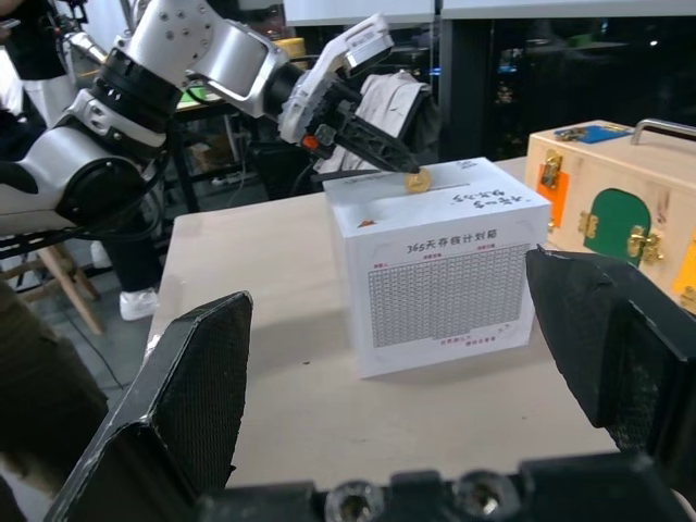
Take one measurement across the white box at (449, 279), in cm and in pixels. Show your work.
Physical span ~ 17.6 cm
Edges: (430, 167), (463, 358)
Span in pixels = sqrt((463 - 430)**2 + (358 - 167)**2) = 194 px
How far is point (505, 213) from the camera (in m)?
0.319
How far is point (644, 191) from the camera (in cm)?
41.2
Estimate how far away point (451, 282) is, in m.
0.344
